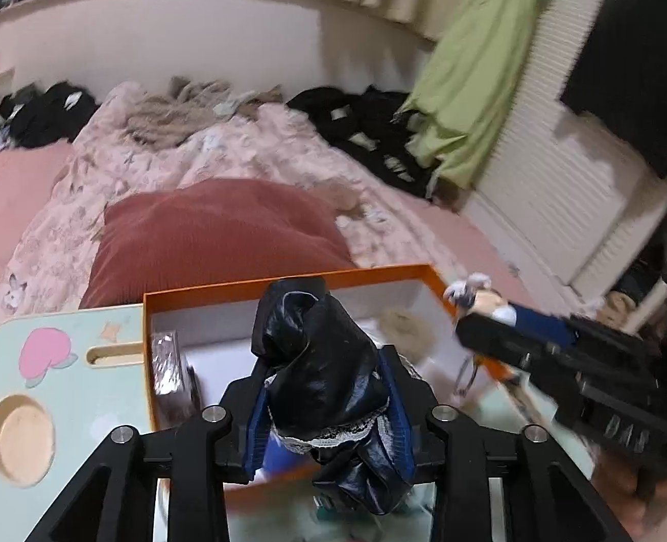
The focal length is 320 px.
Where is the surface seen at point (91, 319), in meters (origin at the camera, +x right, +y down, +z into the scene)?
(-0.212, 0.042, 0.213)

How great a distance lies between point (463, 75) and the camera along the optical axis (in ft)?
2.687

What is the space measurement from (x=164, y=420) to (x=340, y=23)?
1.371 meters

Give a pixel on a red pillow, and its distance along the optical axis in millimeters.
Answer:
(217,234), 295 millimeters

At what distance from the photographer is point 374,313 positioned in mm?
287

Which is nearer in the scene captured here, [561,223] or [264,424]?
[264,424]

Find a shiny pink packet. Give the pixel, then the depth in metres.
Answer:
[168,367], 0.156 metres

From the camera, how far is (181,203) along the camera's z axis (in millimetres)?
325

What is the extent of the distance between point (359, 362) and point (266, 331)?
0.033 m

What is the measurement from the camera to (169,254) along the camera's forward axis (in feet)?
0.881

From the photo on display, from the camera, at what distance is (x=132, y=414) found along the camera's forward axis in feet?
0.572

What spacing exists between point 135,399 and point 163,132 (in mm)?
847

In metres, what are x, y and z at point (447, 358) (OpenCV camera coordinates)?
(0.104, 0.079, 0.265)

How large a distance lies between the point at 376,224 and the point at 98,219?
62.0cm

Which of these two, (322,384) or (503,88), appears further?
(503,88)

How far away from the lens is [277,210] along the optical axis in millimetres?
379

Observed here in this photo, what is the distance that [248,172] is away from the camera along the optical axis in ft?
1.729

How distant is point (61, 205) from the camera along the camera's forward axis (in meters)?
0.456

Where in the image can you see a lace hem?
(339, 438)

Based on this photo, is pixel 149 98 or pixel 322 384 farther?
pixel 149 98
